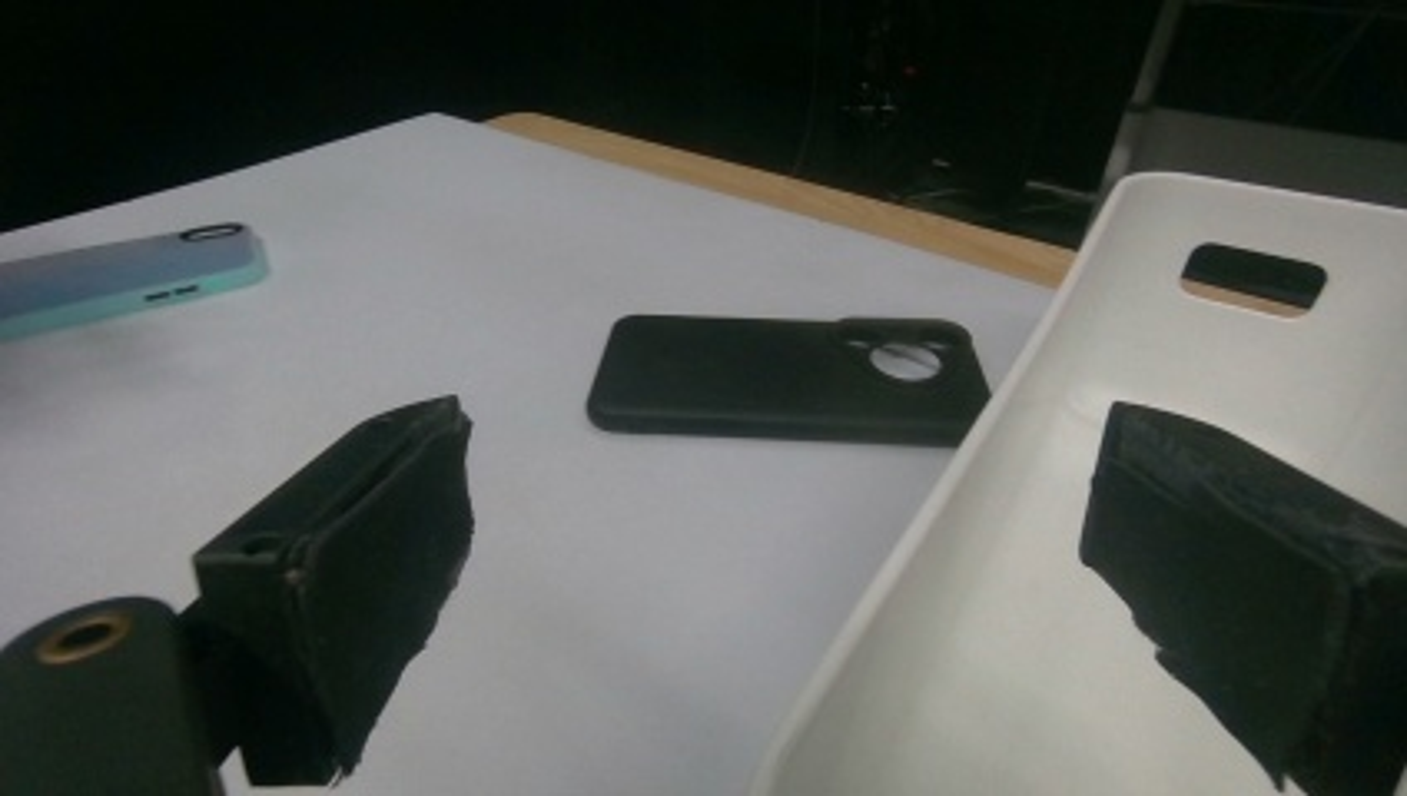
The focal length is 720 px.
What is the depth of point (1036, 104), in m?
1.491
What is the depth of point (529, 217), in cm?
45.6
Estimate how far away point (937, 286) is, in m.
0.378
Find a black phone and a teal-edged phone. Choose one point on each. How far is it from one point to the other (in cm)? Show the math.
Black phone: at (781, 379), depth ≈ 29.9 cm
Teal-edged phone: at (134, 273), depth ≈ 38.2 cm
Offset across the image ≈ 34.1 cm
Depth offset = 38.2 - 29.9 = 8.3 cm
Total distance = √(offset across the image² + depth offset²) = √(34.1² + 8.3²) = 35.1 cm
